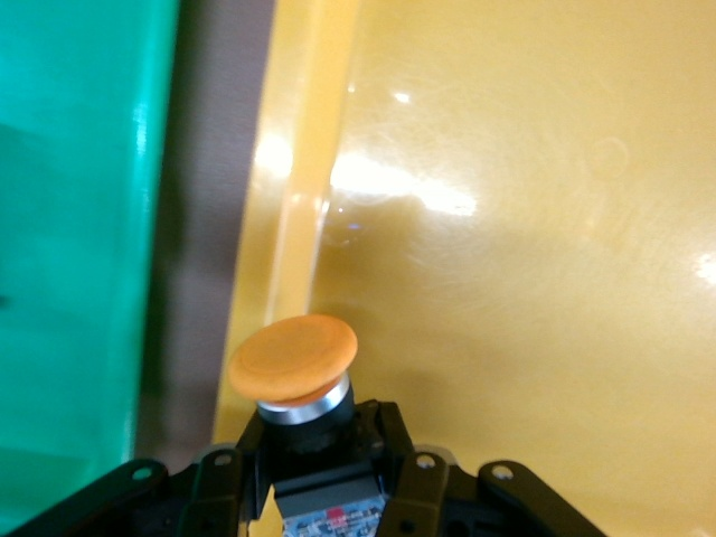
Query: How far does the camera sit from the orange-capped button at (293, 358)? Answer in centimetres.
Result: 13.0 cm.
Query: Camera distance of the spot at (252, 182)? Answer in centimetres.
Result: 14.6 cm.
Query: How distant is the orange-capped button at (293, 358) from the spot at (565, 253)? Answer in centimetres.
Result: 12.0 cm.
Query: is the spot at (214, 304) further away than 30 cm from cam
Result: Nope.
